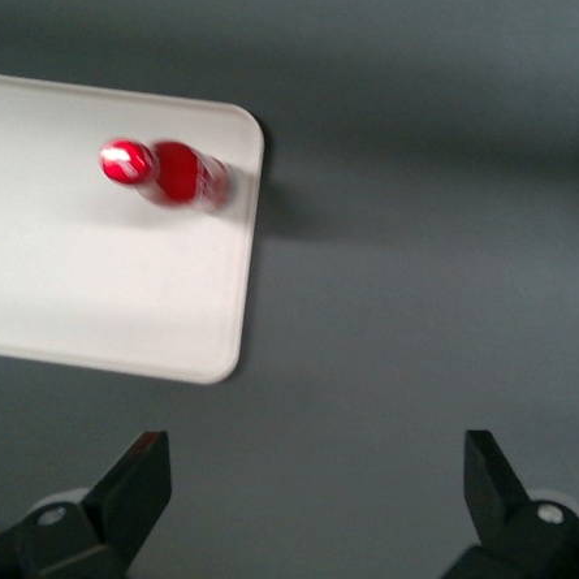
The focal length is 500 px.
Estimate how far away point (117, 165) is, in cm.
30.3
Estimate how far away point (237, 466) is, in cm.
49.9
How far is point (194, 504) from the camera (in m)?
0.502
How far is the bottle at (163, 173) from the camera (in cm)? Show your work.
True size ≈ 4.5 cm
Edge pixels: (160, 204), (168, 141)
Size in pixels = √((168 − 160)² + (204 − 141)²) = 64 px
Depth = focal length × true size ÷ size in pixels = 500 × 4.5 ÷ 64 = 35.2 cm
